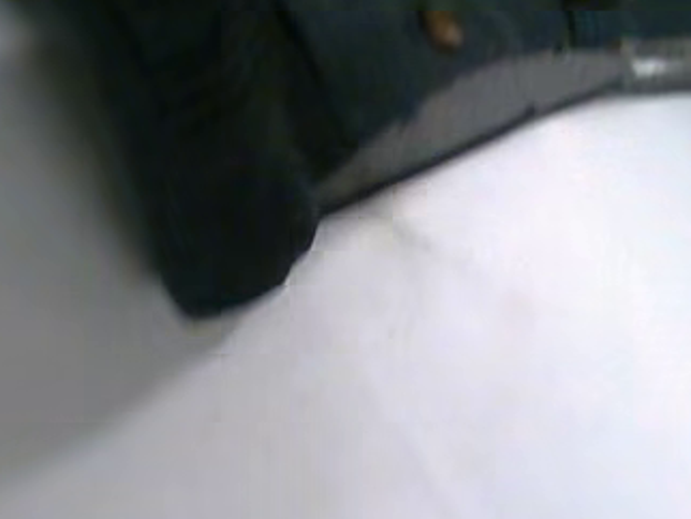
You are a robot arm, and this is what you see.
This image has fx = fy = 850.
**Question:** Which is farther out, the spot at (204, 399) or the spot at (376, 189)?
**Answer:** spot at (376, 189)

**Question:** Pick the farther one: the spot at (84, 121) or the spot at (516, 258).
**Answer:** spot at (516, 258)

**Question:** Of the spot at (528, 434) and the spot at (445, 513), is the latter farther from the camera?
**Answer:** No

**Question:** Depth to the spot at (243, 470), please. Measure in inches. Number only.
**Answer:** 6.4

